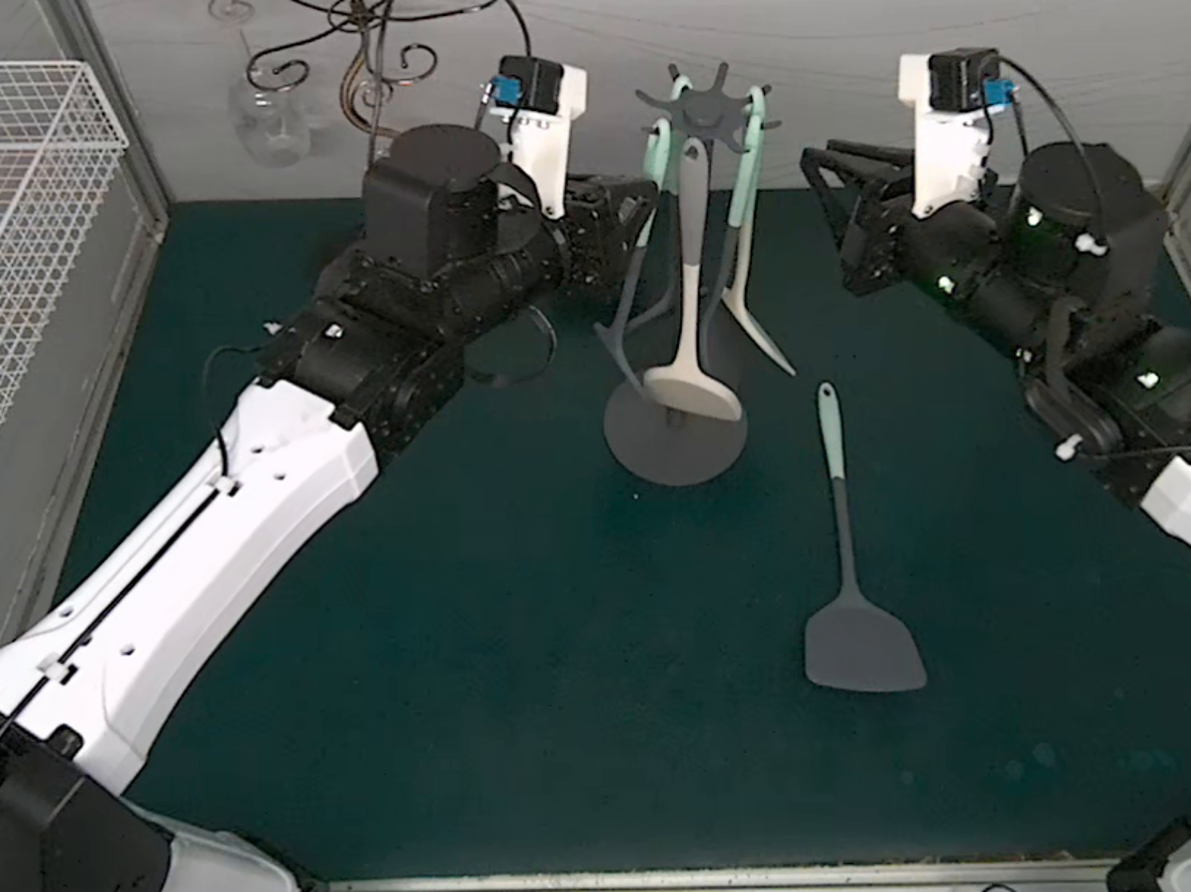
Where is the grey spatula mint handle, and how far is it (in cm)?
(855, 645), 88.6 cm
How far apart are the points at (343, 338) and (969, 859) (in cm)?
62.0
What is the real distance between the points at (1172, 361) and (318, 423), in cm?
41.7
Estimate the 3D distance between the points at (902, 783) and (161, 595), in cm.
61.8
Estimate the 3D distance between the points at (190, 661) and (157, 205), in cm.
90.3
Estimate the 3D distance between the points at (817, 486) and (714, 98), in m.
0.418
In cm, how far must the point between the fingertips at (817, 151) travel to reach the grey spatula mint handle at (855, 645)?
43.4
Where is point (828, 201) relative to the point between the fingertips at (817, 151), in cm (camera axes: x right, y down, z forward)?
0.3, 3.4, -2.3
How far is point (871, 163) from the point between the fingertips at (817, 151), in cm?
6.3
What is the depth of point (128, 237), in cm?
122.5
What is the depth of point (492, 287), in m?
0.605
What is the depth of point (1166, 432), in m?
0.505
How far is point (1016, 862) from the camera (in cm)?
79.9
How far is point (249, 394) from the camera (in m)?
0.514
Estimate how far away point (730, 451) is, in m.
1.017
